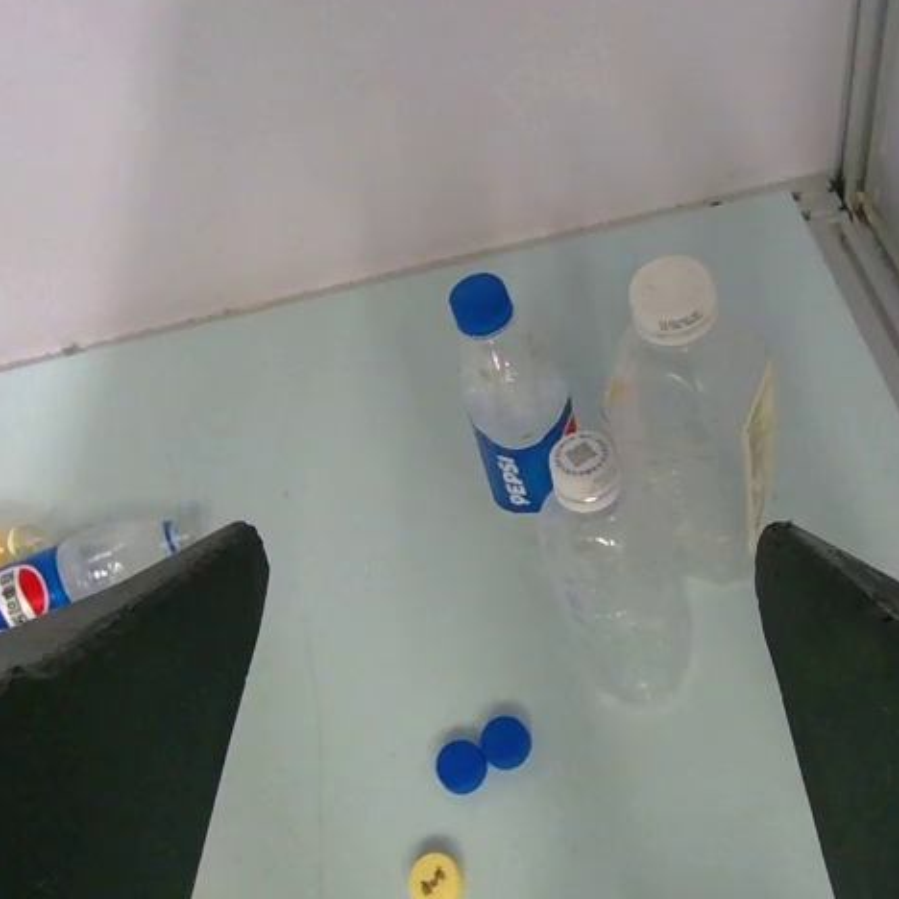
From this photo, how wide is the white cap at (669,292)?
In reality, the white cap at (669,292) is 4.0 centimetres wide.
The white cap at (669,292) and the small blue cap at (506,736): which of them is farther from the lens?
Between the white cap at (669,292) and the small blue cap at (506,736), the greater distance from the camera belongs to the small blue cap.
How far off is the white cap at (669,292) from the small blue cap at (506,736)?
The Euclidean distance from the small blue cap at (506,736) to the white cap at (669,292) measures 28.5 centimetres.
